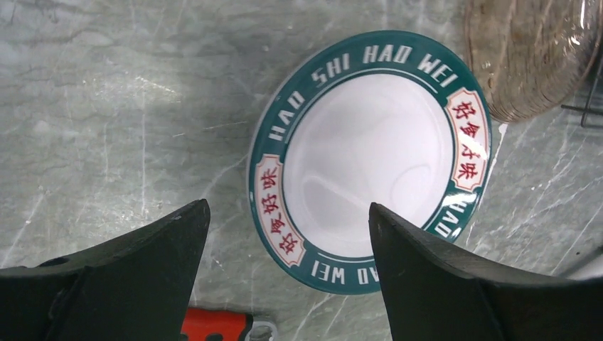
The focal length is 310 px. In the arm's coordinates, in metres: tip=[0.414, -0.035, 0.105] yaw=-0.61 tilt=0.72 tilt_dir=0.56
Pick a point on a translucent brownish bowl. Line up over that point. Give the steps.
Translucent brownish bowl: pixel (532, 38)
Going straight down, the gripper lands at: (263, 179)
Gap right in the image ≈ 0.253 m
Gap up in the image ≈ 0.109 m
Image right, in the arm's axes = (cos(yaw), sin(yaw)) = (cos(-0.61), sin(-0.61)) = (0.820, -0.573)
Image up, in the arm's axes = (-sin(yaw), cos(yaw)) = (0.573, 0.820)
Move = gap right × image right + gap up × image up = 0.253 × (0.820, -0.573) + 0.109 × (0.573, 0.820) = (0.270, -0.056) m
Target = tip + move = (0.414, -0.035) + (0.270, -0.056) = (0.684, -0.091) m
Length of the move = √(0.270² + (-0.056)²) = 0.276 m
Already lined up (within 0.02 m)? 0.276 ≥ 0.02, so no
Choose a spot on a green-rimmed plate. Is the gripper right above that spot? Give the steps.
Green-rimmed plate: pixel (373, 131)
Going straight down, the gripper lands at: (263, 179)
Gap right in the image ≈ 0.088 m
Gap up in the image ≈ 0.030 m
Image right, in the arm's axes = (cos(yaw), sin(yaw)) = (cos(-0.61), sin(-0.61)) = (0.820, -0.573)
Image up, in the arm's axes = (-sin(yaw), cos(yaw)) = (0.573, 0.820)
Move = gap right × image right + gap up × image up = 0.088 × (0.820, -0.573) + 0.030 × (0.573, 0.820) = (0.089, -0.026) m
Target = tip + move = (0.414, -0.035) + (0.089, -0.026) = (0.503, -0.061) m
Length of the move = √(0.089² + (-0.026)²) = 0.093 m
Lined up (within 0.02 m)? 0.093 ≥ 0.02, so no
